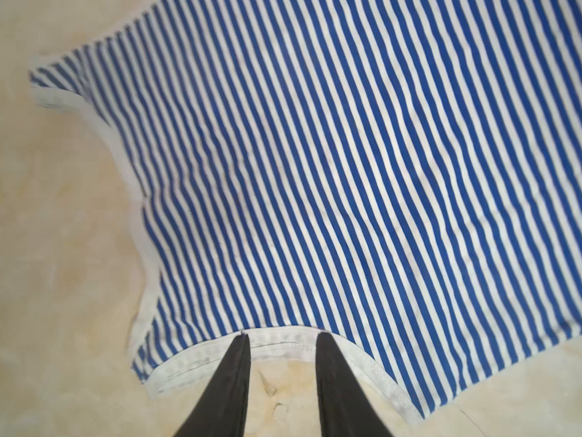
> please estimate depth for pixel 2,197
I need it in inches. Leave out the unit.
8.7
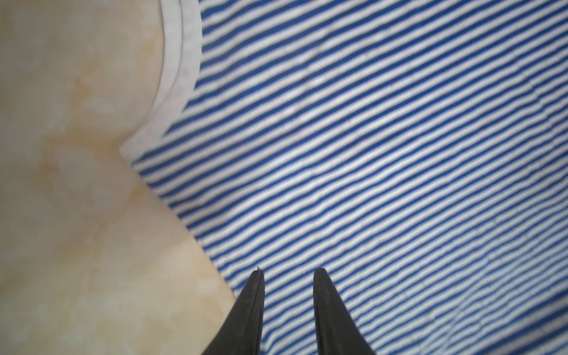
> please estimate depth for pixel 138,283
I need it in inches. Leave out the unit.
6.0
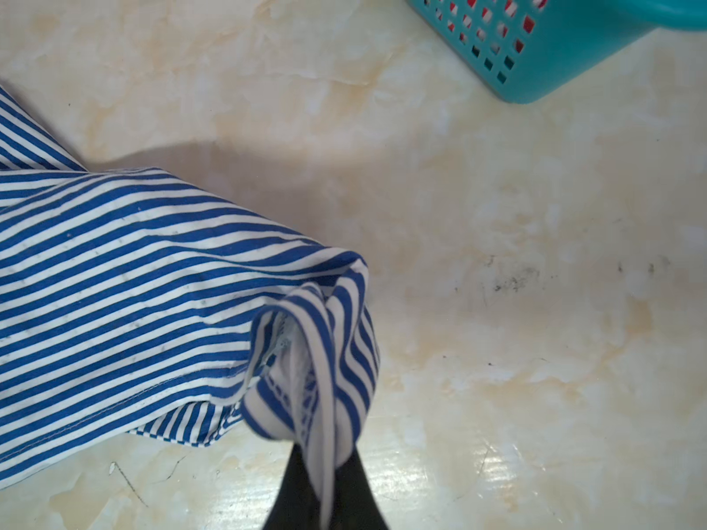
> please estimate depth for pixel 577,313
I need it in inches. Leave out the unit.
7.1
